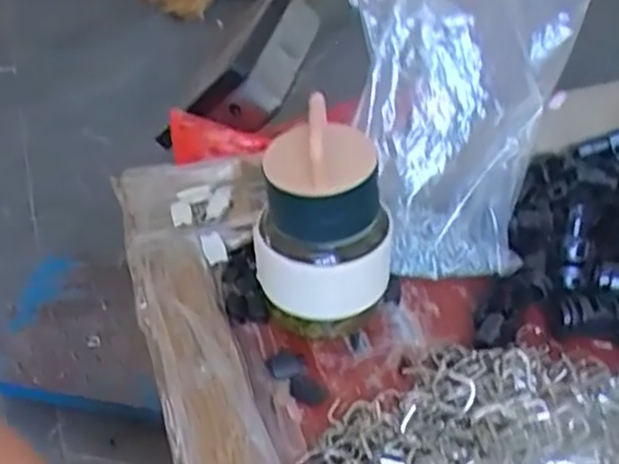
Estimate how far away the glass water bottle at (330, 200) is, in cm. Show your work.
Endpoints: (318, 92), (318, 336)
Physical size ≈ 13.6 cm
Apparent size = 336 − 92 = 244 px
Focal length ≈ 720 px
Distance from the camera = focal length × physical size ÷ apparent size = 720 × 13.6 ÷ 244 = 40.1 cm
